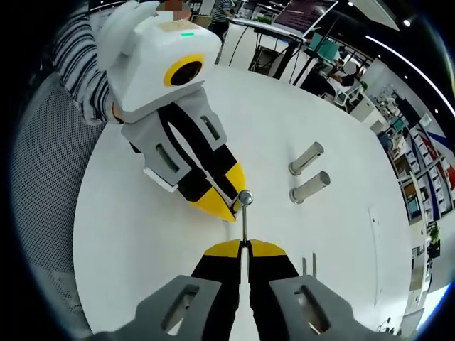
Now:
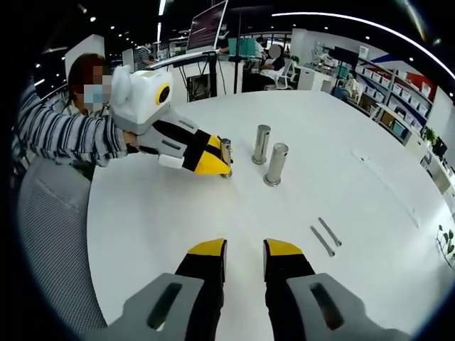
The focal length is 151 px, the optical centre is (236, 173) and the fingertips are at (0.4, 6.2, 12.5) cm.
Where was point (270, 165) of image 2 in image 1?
[305, 185]
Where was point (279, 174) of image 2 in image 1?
[306, 197]
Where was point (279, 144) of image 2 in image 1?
[324, 173]
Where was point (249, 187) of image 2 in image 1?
[272, 194]
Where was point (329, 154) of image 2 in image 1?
[352, 200]
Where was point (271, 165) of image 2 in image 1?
[305, 186]
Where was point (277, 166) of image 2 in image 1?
[310, 190]
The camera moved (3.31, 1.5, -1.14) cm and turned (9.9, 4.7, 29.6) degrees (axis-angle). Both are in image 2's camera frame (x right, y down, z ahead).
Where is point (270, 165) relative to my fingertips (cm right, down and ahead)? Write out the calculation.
Same point in image 1: (305, 185)
Lens distortion: too large to triangulate
Estimated depth ≈ 19.9 cm
Right of the camera = (x - centre x) × depth / focal length = (270 - 236) × 19.9 / 151 = 4.5 cm
Down from the camera = (y - centre y) × depth / focal length = (165 - 173) × 19.9 / 151 = -1.1 cm
From the fingertips = (right, down, depth) - fingertips = (4.5, -1.1, 19.9) - (0.4, 6.2, 12.5) = (4.1, -7.3, 7.4) cm
Between the fingers? no
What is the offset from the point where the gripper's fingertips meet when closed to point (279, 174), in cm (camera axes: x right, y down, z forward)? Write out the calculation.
Same point in image 1: (306, 197)
Lens distortion: too large to triangulate
Estimated depth ≈ 20.5 cm
Right of the camera ≈ 6.0 cm
Down from the camera ≈ 0.1 cm
From the fingertips = (right, down, depth) - fingertips = (6.0, 0.1, 20.5) - (0.4, 6.2, 12.5) = (5.6, -6.1, 8.0) cm
Between the fingers? no
